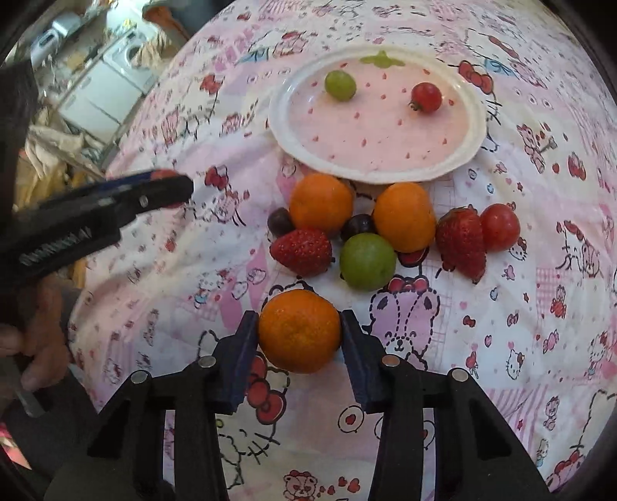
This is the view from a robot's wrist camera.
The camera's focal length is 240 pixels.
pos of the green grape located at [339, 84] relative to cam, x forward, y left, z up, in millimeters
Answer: [182, -39, 165]
